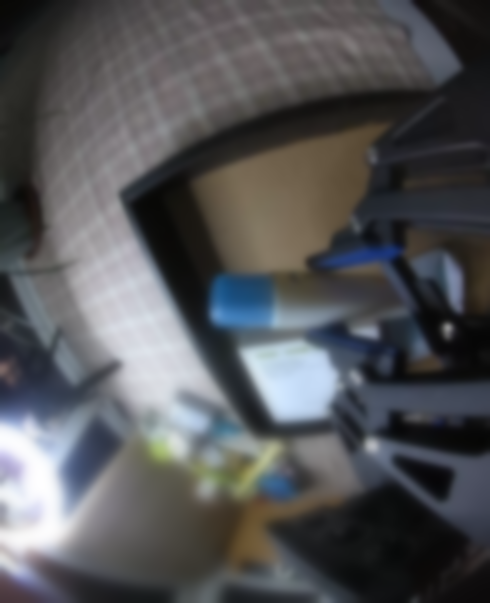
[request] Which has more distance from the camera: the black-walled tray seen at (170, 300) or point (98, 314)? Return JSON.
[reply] {"answer": "point (98, 314)"}
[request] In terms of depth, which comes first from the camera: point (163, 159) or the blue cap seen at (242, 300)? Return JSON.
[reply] {"answer": "blue cap seen at (242, 300)"}
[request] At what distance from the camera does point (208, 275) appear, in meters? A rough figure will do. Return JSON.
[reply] {"answer_m": 0.23}
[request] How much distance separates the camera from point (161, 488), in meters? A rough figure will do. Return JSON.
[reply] {"answer_m": 0.37}
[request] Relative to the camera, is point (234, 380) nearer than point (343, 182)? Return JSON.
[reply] {"answer": false}
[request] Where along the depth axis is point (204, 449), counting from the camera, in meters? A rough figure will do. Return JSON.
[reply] {"answer_m": 0.38}
